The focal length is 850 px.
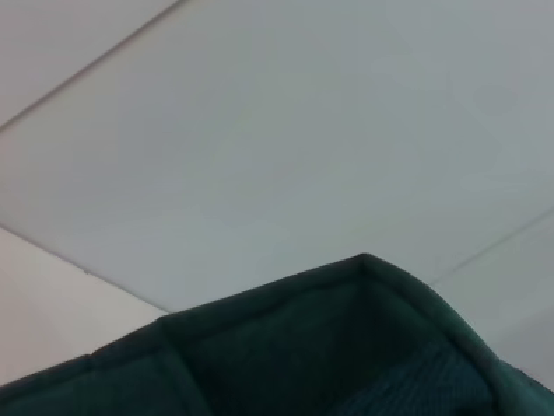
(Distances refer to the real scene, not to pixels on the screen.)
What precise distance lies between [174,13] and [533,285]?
0.485 meters

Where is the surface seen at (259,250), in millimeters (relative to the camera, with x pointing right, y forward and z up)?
(-12, 573, -28)

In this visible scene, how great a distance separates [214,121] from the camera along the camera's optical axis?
0.462 meters

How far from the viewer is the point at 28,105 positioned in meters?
0.414

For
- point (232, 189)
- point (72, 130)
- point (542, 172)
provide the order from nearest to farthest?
point (72, 130) → point (232, 189) → point (542, 172)

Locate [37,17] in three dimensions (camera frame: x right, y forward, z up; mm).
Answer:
(-102, 377, 81)

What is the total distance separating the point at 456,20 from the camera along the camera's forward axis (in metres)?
0.462

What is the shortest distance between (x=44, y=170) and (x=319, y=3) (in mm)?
165

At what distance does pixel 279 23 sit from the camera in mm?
423

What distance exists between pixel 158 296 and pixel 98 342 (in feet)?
0.280

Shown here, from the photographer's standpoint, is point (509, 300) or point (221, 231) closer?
point (221, 231)

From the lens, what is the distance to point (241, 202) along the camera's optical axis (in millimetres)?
525

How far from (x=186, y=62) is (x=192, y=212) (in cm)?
11.9

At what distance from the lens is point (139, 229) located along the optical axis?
514 millimetres

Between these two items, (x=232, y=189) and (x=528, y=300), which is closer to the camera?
(x=232, y=189)

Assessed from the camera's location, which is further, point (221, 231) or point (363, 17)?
point (221, 231)

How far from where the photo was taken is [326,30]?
0.437 m

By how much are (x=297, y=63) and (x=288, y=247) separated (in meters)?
0.168

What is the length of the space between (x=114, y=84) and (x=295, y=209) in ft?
0.551

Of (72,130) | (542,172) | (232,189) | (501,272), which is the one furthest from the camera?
(501,272)

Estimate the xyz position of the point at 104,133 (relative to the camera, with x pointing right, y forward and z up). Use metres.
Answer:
(-0.088, 0.444, 0.038)

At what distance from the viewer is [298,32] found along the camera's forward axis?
43.2 cm

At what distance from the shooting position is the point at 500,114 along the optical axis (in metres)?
0.540
